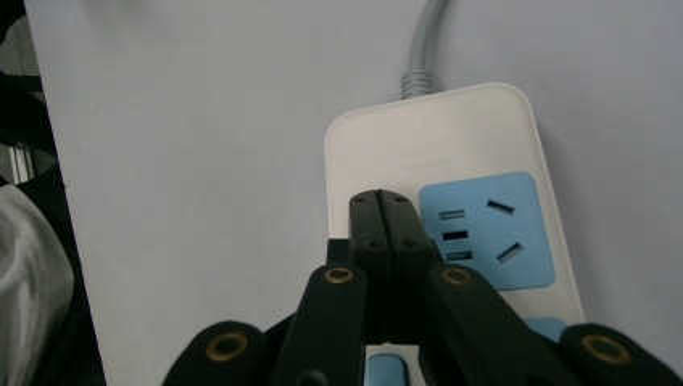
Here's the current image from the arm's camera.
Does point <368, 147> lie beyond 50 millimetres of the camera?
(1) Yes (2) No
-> (1) Yes
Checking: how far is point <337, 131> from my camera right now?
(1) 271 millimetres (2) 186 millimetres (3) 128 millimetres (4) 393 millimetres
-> (3) 128 millimetres
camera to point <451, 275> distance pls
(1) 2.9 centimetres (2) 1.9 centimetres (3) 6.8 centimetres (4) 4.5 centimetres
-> (3) 6.8 centimetres
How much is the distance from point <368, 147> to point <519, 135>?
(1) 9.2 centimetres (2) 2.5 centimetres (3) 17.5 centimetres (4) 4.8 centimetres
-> (4) 4.8 centimetres
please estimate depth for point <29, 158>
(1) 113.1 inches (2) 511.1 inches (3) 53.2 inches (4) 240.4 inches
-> (3) 53.2 inches
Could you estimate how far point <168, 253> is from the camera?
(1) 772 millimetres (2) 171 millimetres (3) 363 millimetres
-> (2) 171 millimetres
